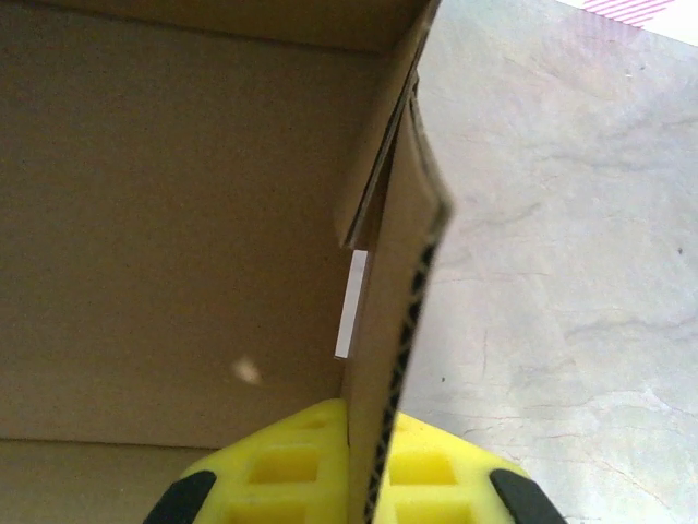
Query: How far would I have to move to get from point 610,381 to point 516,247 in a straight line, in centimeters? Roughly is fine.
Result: 15 cm.
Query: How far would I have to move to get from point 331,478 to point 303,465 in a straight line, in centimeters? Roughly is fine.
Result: 1 cm.
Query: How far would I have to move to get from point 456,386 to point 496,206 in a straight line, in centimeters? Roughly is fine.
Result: 17 cm.
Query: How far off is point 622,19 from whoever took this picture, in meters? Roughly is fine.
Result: 0.49 m.
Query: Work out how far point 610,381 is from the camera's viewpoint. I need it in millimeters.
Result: 396 mm.
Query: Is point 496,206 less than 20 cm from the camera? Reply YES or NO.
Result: NO.
